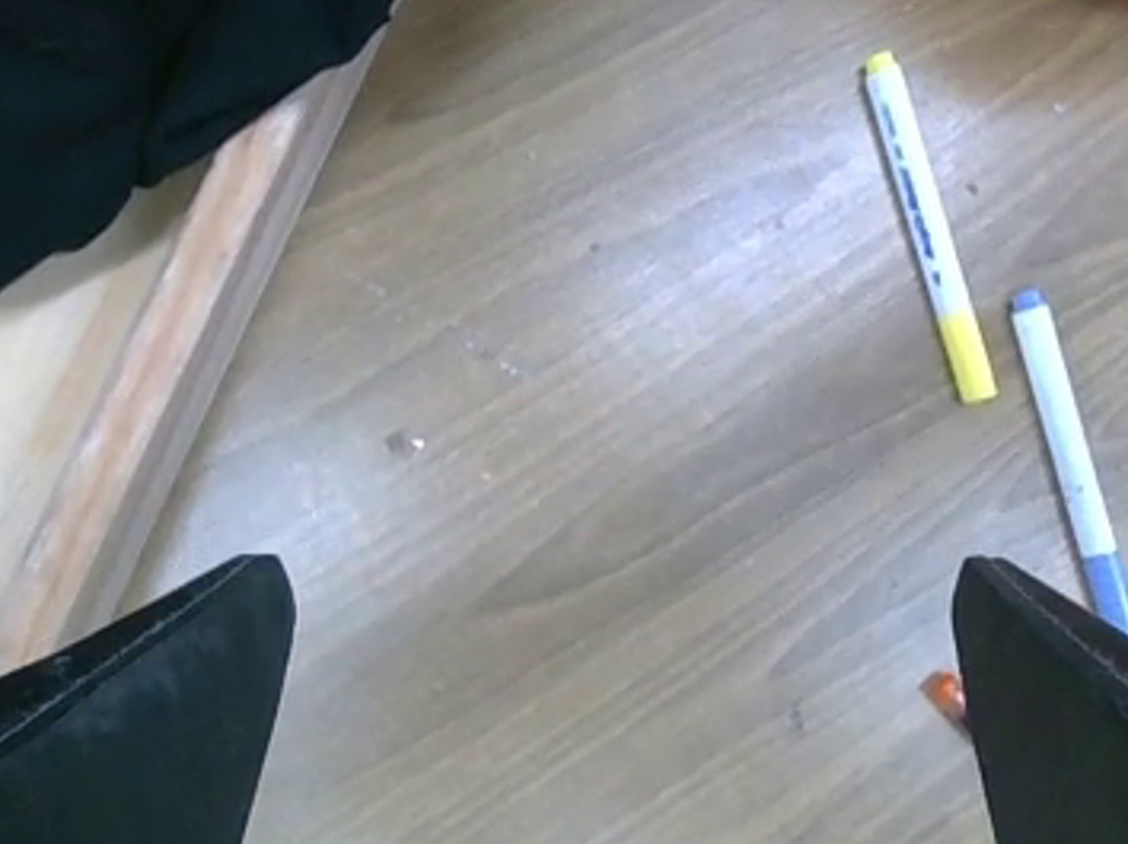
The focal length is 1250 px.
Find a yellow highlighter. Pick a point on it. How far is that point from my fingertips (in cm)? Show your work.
Where the fingertips would meet: at (617, 583), depth ≈ 14.9 cm
Yellow highlighter: at (922, 202), depth ≈ 42.0 cm
Ahead = object depth - fingertip depth = 42.0 - 14.9 = 27.1 cm
Right of the fingertips ≈ 9.1 cm
Down from the fingertips ≈ -9.4 cm
Total distance = sqrt(ahead^2 + right^2 + down^2) = sqrt(27.1^2 + 9.1^2 + (-9.4)^2) = 30.1 cm
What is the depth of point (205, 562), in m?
0.373
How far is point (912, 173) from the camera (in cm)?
42.1
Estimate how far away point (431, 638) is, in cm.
38.3
